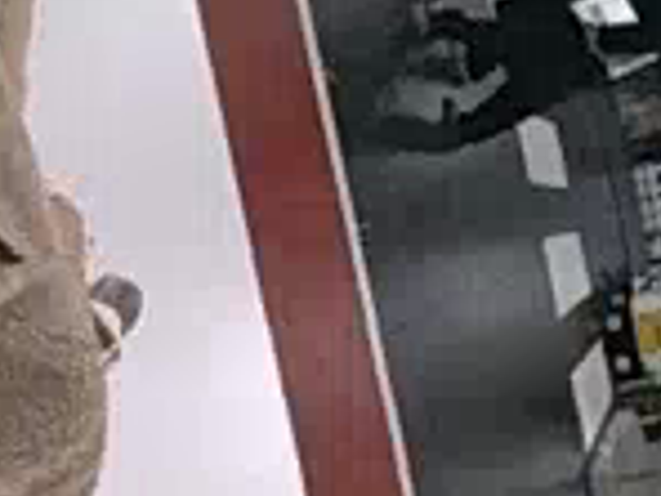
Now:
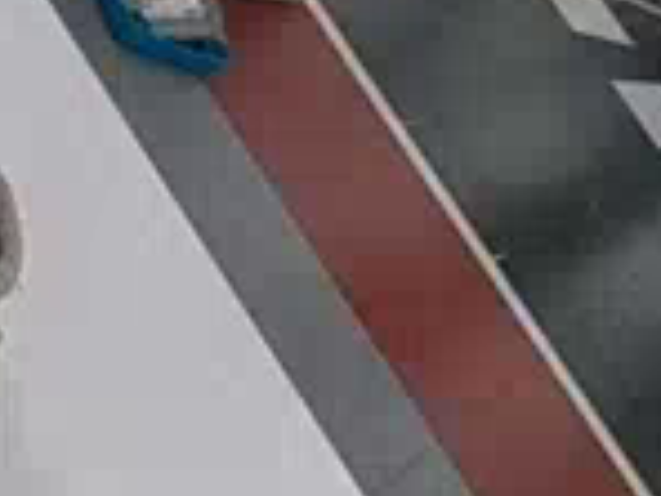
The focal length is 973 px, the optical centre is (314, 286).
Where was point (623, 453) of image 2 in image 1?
[402, 438]
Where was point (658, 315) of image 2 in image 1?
[474, 330]
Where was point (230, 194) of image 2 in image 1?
hidden
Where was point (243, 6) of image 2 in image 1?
out of view
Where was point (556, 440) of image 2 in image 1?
[352, 406]
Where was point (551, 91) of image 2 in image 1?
[460, 96]
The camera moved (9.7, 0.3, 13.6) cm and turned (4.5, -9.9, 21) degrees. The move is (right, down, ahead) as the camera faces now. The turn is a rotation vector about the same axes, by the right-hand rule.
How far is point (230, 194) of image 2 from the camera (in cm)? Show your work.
Match in image 1: hidden, so can't triangulate
Depth ≈ 210.3 cm
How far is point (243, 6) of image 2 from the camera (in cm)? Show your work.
Match in image 1: out of view, so can't triangulate
Depth ≈ 271.9 cm
